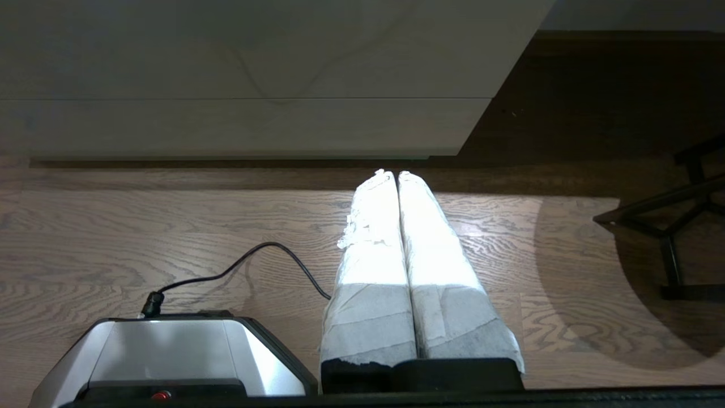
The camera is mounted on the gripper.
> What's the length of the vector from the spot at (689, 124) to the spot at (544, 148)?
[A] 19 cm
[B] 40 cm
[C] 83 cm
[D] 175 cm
B
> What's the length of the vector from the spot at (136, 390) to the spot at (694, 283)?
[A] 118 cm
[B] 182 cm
A
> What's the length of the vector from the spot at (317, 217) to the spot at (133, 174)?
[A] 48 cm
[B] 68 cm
A
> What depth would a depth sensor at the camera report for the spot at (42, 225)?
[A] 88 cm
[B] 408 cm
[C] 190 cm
A
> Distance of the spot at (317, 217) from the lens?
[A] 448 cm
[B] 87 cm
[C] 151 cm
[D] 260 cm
B
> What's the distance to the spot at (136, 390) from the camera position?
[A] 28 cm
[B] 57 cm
B
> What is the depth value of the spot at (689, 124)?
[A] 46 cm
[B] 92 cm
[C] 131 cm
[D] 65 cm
B
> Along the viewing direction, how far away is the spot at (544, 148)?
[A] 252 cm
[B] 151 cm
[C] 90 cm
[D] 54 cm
C
